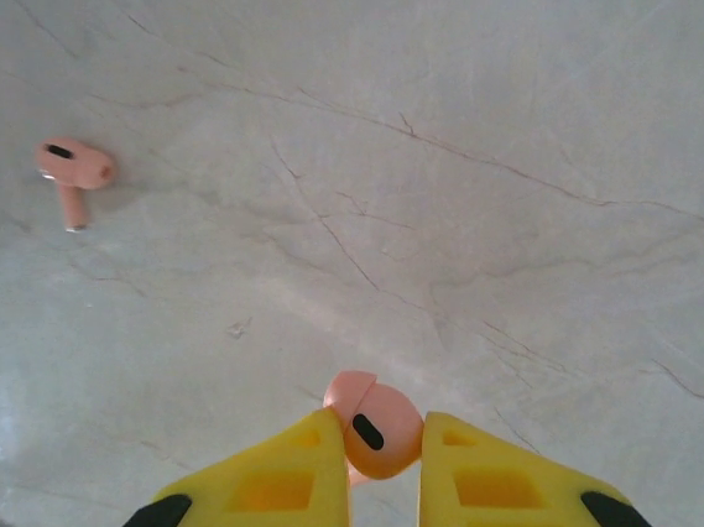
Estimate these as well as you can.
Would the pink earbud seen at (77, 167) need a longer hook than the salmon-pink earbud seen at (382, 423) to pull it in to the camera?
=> yes
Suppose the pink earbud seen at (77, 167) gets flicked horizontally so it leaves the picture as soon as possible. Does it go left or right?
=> left
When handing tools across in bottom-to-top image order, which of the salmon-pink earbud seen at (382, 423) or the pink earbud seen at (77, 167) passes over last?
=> the pink earbud
